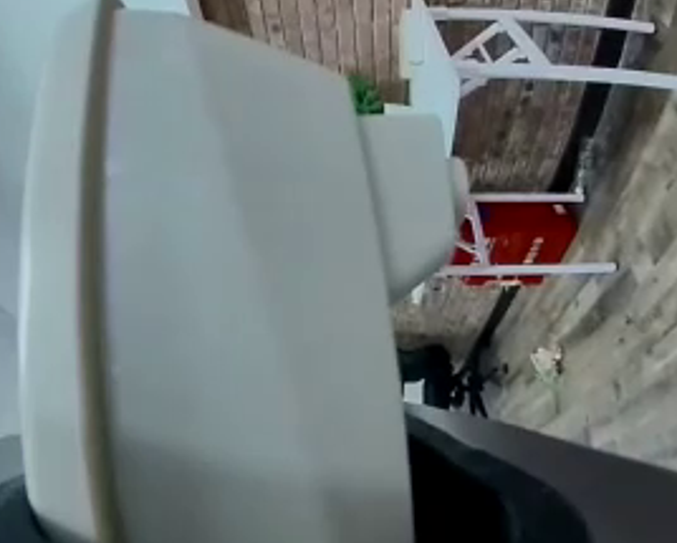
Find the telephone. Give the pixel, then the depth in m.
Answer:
[210,334], 0.059 m

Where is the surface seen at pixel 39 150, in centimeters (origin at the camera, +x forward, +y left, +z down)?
(5.2, 5.2, -2.0)

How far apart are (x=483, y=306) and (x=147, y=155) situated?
2534 mm

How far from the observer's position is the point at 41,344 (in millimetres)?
48

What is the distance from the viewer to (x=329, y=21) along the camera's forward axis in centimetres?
107.7

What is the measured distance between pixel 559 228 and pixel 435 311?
1.093 m

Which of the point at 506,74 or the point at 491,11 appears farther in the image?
the point at 491,11

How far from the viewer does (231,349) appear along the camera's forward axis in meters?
0.061

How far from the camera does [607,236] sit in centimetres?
130.7

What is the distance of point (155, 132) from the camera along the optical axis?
2.33 inches

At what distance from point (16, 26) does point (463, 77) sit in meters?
1.504

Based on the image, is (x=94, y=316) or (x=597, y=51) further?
(x=597, y=51)

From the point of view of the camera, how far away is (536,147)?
1419mm

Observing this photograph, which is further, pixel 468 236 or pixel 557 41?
pixel 468 236

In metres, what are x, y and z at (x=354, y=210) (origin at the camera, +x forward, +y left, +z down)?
(0.074, -0.003, -0.012)

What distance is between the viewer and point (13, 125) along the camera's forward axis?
1260 mm

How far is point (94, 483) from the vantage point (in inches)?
1.90

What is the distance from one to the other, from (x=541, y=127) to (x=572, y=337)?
35.17 inches
